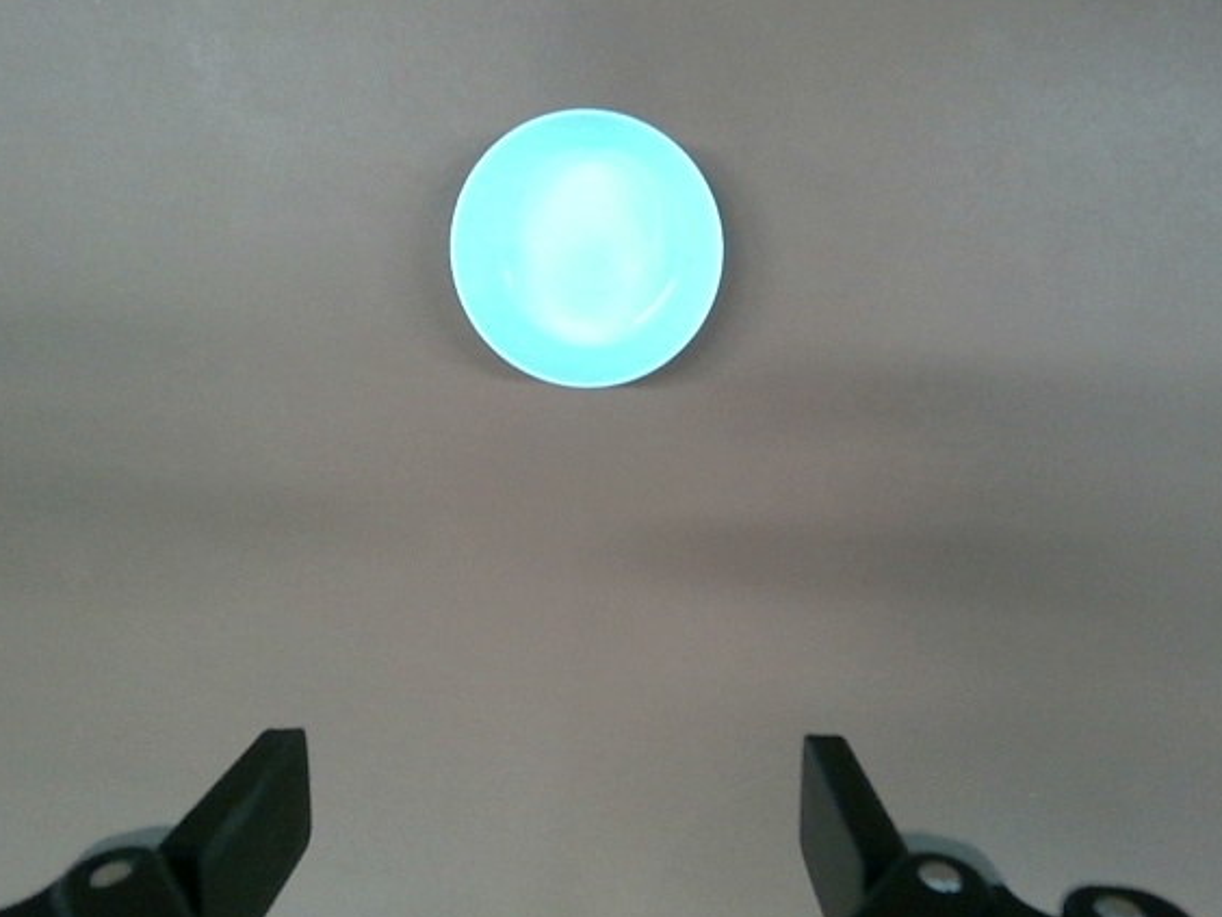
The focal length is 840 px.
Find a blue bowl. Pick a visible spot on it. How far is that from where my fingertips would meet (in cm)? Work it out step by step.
Where the fingertips would meet: at (563, 753), depth ≈ 16.4 cm
Blue bowl: at (586, 233), depth ≈ 39.3 cm
Ahead = object depth − fingertip depth = 39.3 − 16.4 = 22.9 cm
Right of the fingertips ≈ -0.4 cm
Down from the fingertips ≈ -16.0 cm
Straight-line distance = √(ahead² + right² + down²) = √(22.9² + (-0.4)² + (-16.0)²) = 27.9 cm
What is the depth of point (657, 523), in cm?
44.4
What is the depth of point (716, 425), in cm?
42.9
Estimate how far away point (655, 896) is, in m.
0.508
